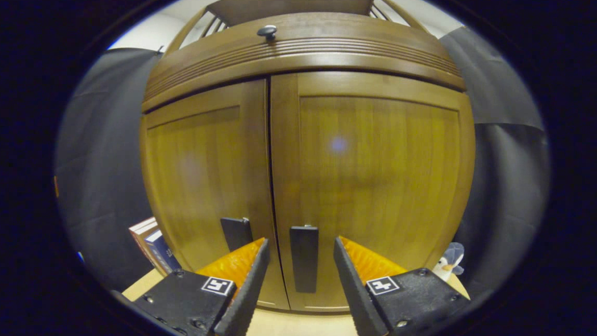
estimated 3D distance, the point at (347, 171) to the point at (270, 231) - 12.8 centimetres
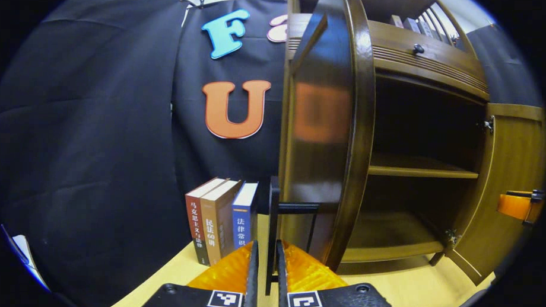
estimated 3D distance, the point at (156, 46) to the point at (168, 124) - 42.2 centimetres
